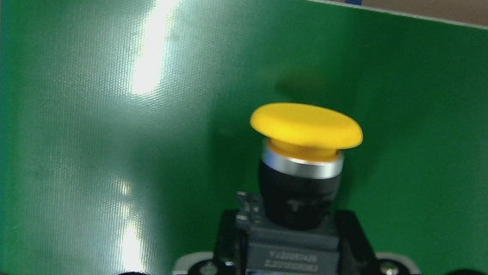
Question: Is the yellow button located at column 305, row 127 less than 2 centimeters from the gripper's fingertips? Write 1 for yes and 0 for no.
Answer: 0

